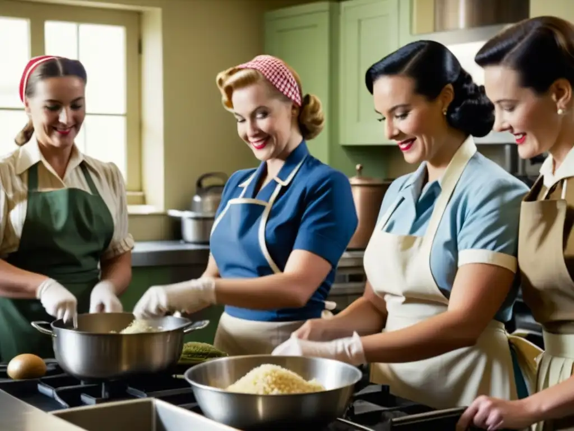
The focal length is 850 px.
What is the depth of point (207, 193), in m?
4.090
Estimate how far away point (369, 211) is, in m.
3.994
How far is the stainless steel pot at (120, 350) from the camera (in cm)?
159.6
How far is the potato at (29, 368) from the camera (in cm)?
173.5
